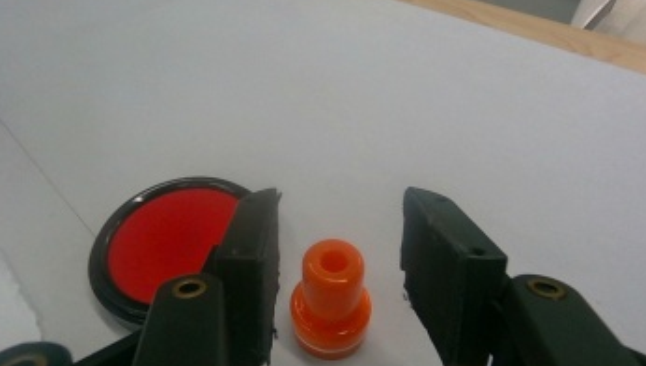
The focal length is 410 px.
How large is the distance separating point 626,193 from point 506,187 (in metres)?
0.052

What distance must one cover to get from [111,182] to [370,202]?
0.122m

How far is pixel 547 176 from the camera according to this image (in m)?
0.193

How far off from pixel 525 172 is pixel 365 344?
0.385ft

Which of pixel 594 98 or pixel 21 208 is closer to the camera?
pixel 21 208

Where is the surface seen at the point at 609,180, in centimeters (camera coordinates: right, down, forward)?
(13.2, -0.1, 19.1)

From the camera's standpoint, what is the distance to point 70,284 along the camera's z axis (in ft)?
0.484

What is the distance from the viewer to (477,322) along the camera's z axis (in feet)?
0.244

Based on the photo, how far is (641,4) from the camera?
2120mm

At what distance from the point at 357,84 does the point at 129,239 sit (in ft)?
0.532

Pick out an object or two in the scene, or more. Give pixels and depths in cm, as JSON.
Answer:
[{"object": "orange stamp", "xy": [331, 299], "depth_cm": 11.0}]

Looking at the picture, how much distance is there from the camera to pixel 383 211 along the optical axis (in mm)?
176

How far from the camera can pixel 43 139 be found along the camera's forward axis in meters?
0.212

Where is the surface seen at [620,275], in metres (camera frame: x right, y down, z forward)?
(0.111, 0.034, 0.153)

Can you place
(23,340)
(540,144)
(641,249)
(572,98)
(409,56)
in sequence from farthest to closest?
(409,56), (572,98), (540,144), (641,249), (23,340)

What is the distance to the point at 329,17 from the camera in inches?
12.86

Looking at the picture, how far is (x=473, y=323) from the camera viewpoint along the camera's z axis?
7.4 cm

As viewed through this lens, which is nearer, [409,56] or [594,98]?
[594,98]
